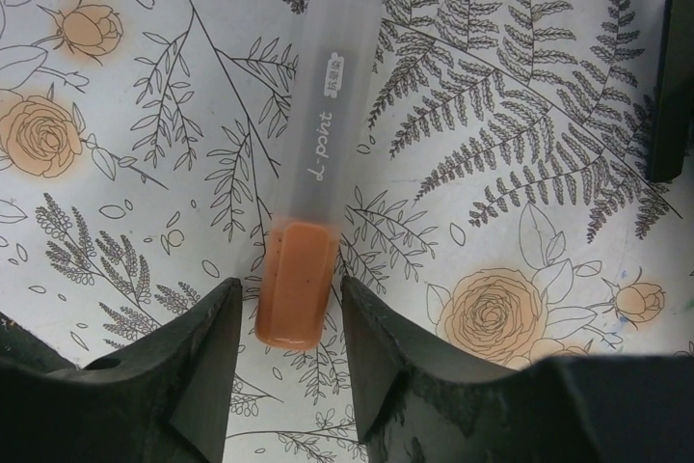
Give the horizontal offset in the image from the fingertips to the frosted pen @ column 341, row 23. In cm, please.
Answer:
It comes to 1.6 cm to the right.
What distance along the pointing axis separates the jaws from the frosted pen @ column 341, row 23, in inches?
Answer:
It's 2.3 in.
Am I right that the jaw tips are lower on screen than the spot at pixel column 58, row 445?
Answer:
No.
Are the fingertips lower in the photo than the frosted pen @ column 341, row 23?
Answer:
Yes.
